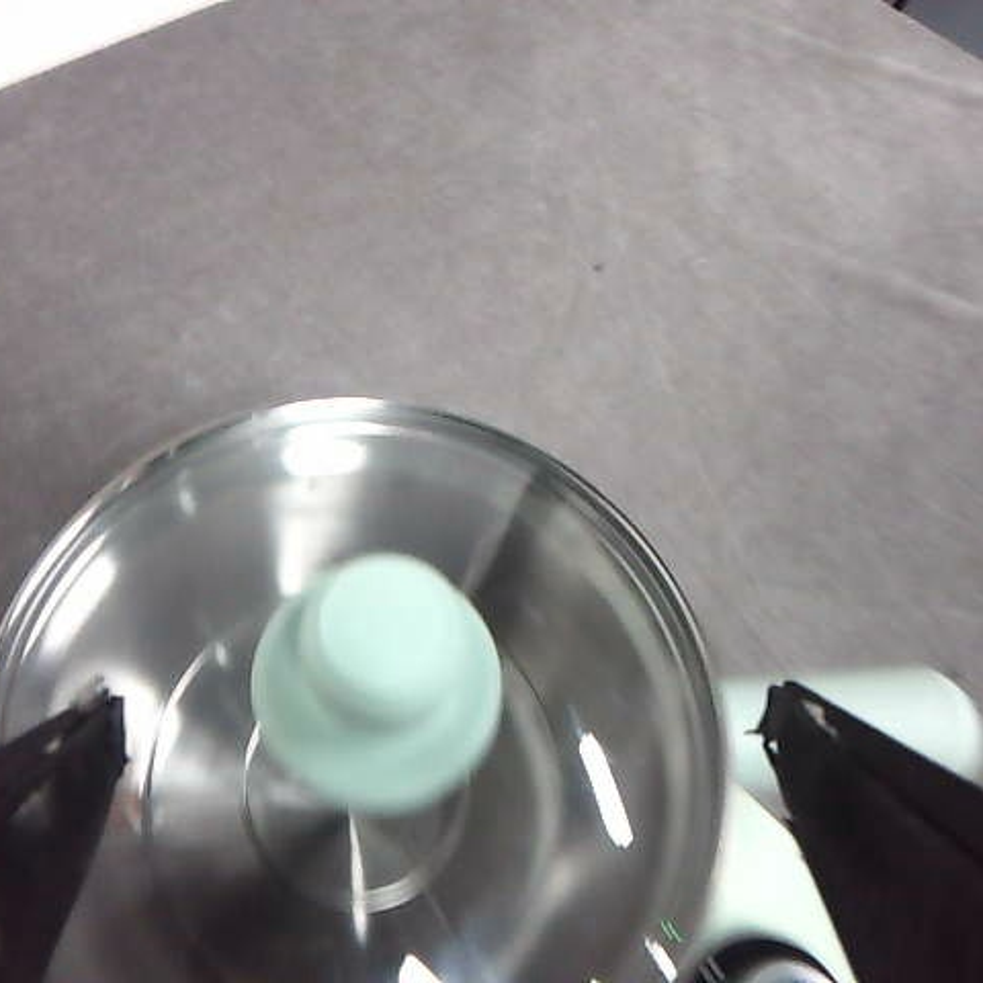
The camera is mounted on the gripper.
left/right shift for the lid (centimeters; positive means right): +3.6
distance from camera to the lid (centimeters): 23.0
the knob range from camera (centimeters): 16.5
